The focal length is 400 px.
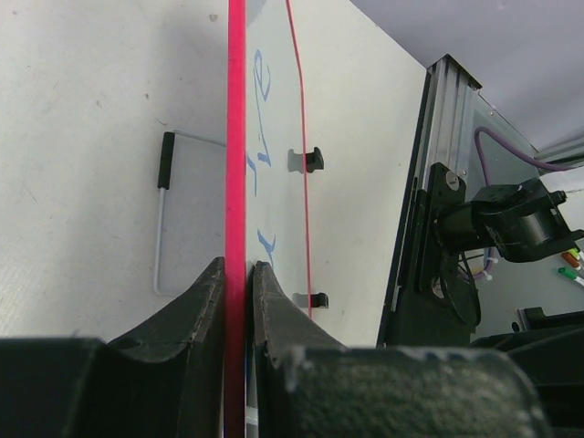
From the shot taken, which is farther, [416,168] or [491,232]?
[416,168]

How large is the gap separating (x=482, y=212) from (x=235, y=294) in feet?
1.417

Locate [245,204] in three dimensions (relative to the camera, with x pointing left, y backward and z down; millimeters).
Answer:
(15, -126, -5)

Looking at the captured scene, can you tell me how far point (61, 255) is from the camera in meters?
0.288

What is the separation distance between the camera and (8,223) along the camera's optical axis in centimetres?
27.1

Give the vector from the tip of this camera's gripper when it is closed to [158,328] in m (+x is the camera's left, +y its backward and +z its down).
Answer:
(0.009, 0.068, 0.004)

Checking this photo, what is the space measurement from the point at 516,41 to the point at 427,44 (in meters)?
0.125

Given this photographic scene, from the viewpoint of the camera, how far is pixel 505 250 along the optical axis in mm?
465

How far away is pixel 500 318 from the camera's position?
1.980ft

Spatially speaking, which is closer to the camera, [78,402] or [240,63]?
[78,402]

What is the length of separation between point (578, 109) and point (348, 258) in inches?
21.38

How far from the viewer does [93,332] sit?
0.290m

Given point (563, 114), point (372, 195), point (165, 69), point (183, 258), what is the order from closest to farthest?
point (183, 258), point (165, 69), point (372, 195), point (563, 114)

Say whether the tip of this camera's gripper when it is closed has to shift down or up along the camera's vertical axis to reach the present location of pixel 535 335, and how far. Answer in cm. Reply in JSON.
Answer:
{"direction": "down", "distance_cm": 3.8}

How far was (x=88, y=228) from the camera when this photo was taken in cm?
30.3

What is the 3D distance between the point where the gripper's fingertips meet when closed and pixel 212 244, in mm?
223

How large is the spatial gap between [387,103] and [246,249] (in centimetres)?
48.6

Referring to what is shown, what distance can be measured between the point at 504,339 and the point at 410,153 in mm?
378

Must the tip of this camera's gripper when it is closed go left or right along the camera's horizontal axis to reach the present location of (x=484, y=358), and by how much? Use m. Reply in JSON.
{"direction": "right", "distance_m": 0.036}

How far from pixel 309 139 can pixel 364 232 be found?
0.128 metres

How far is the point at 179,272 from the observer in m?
0.340

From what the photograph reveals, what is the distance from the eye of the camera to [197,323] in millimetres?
84

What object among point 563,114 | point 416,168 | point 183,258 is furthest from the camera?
point 563,114

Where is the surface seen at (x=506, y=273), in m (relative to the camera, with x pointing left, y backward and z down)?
(-0.330, -0.637, 0.084)

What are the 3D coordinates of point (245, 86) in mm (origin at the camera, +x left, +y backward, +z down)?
(17, -137, -46)

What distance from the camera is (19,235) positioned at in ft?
0.898

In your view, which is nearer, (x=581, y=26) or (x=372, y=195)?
(x=372, y=195)
